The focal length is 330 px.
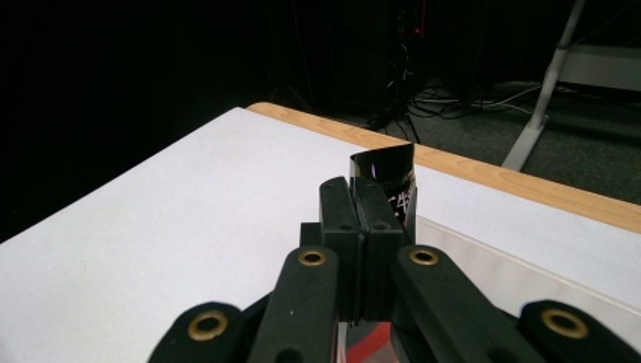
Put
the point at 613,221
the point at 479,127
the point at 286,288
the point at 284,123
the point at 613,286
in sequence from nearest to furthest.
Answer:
the point at 286,288 < the point at 613,286 < the point at 613,221 < the point at 284,123 < the point at 479,127

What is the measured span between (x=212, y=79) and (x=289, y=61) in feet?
1.321

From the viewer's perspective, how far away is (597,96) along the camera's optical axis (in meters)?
1.618

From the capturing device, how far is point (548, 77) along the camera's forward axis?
133.1 centimetres

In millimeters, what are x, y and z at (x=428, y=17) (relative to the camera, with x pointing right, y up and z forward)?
(578, 871, 1737)

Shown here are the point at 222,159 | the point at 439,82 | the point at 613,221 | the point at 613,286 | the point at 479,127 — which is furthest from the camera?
the point at 439,82

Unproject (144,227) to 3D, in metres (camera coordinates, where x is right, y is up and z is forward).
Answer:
(-0.181, -0.048, 0.338)

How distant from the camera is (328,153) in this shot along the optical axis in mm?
400

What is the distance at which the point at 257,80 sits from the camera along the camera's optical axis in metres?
1.292

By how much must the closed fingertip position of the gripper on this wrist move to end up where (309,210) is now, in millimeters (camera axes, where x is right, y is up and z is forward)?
(-20, -24, 221)

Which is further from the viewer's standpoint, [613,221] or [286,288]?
[613,221]

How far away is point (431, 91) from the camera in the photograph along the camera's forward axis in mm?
1880

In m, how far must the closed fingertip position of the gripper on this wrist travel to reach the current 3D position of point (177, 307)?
0.219

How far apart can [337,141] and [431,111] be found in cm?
148.4

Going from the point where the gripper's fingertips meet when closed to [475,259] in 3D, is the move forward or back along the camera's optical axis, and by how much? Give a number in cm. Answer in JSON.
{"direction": "forward", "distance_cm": 6.7}

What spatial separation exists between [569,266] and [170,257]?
0.342 meters

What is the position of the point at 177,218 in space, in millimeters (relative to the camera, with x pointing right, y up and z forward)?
(-149, -39, 343)

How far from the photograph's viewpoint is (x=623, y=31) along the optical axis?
129.6 centimetres

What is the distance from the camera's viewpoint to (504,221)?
11.81 inches

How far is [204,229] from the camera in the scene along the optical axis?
329 mm

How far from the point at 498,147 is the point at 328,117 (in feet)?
2.637

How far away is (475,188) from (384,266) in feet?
0.961

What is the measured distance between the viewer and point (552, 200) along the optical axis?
1.086ft

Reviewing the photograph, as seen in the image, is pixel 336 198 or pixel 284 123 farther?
pixel 284 123

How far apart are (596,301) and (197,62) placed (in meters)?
1.096

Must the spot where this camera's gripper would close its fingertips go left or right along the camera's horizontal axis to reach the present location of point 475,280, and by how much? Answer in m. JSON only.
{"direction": "right", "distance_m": 0.079}

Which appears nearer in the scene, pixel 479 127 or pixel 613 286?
pixel 613 286
